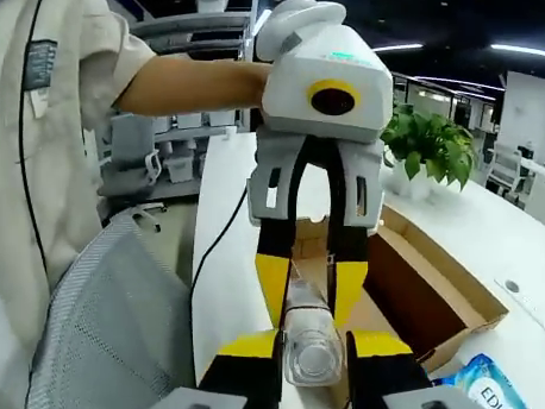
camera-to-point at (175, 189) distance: 2.399 meters
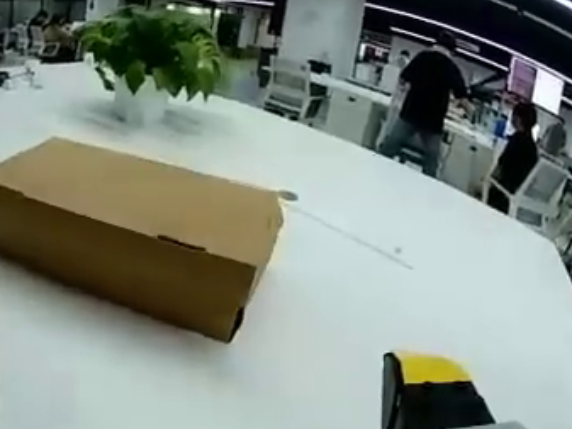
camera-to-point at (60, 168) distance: 0.320 meters
